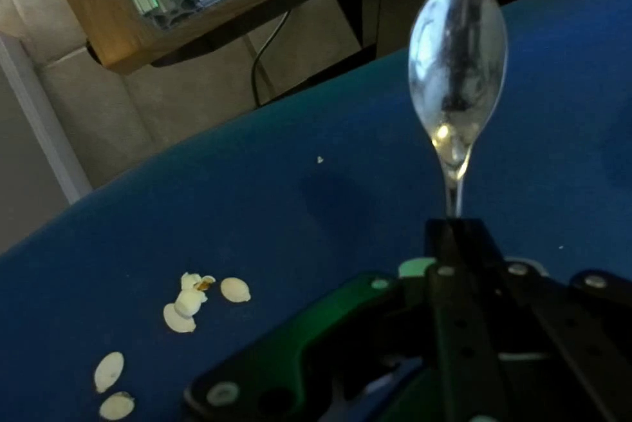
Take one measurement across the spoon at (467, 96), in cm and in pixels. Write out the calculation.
True size ~ 3.2 cm
Endpoints: (410, 96), (500, 96)
Apparent size = 500 - 410 = 90 px
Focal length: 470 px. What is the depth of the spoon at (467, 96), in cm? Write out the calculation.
Distance = focal length * true size / apparent size = 470 * 3.2 / 90 = 16.7 cm
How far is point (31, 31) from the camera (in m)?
1.08
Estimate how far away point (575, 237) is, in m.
0.28
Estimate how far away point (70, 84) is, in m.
1.09
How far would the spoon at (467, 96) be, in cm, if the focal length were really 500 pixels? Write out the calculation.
Distance = focal length * true size / apparent size = 500 * 3.2 / 90 = 17.8 cm
